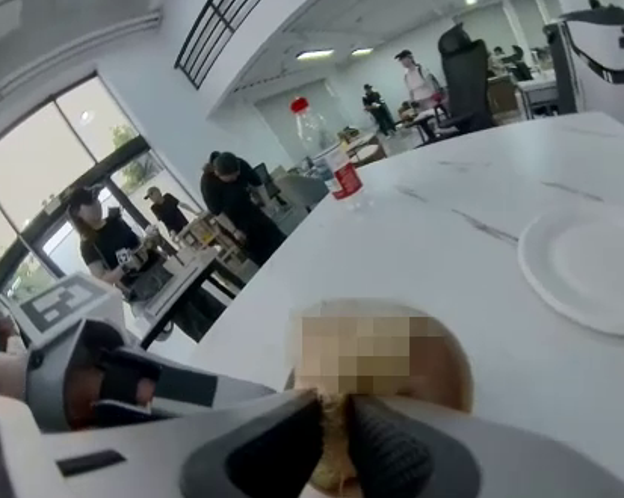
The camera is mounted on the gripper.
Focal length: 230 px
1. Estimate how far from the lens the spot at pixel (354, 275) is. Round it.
~28 centimetres
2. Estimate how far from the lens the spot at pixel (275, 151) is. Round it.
~472 centimetres
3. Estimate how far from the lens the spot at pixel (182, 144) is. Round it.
~362 centimetres
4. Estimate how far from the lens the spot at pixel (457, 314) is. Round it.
~16 centimetres
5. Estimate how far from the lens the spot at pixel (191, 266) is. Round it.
~117 centimetres
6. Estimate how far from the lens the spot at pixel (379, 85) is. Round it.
~510 centimetres
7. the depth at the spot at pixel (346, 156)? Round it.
~40 centimetres
